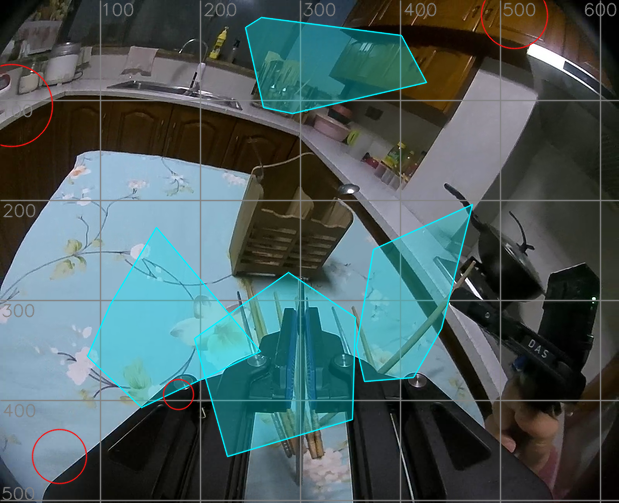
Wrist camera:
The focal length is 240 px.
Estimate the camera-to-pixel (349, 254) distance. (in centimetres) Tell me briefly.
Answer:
Maybe 52.9 centimeters.
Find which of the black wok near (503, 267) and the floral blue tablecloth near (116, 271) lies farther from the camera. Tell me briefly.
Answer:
That's the black wok.
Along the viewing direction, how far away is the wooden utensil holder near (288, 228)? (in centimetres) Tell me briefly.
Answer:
I'd say 31.1 centimeters.
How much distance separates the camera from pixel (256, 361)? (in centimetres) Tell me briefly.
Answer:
7.8 centimeters or so.
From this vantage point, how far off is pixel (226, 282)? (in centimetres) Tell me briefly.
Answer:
Roughly 32.6 centimeters from the viewpoint.
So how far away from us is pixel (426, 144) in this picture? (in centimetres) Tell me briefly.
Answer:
Its depth is about 110.9 centimeters.
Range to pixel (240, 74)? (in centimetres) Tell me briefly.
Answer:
Roughly 128.9 centimeters from the viewpoint.
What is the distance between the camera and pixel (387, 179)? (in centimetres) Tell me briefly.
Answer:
It's 111.2 centimeters away.
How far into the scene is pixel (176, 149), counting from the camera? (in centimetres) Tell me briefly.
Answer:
107.6 centimeters, roughly.
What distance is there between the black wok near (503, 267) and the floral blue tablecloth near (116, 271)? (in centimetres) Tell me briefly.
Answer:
It comes to 86.4 centimeters.
